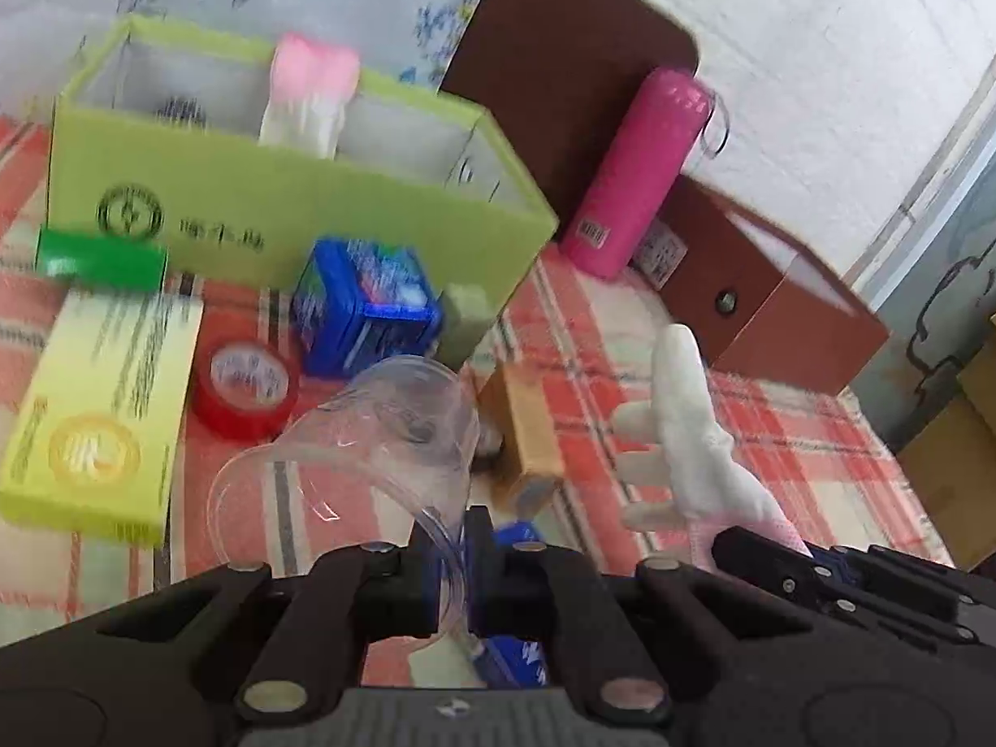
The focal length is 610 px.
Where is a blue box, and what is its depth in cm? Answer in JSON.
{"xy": [364, 303], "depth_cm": 27.2}
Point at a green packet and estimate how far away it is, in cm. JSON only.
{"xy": [100, 258], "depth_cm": 22.6}
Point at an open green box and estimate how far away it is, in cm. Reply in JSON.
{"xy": [299, 189], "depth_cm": 28.3}
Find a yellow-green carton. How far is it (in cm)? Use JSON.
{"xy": [104, 417], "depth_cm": 20.3}
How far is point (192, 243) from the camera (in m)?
0.29
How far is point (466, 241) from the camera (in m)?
0.33
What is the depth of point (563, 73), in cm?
44.8
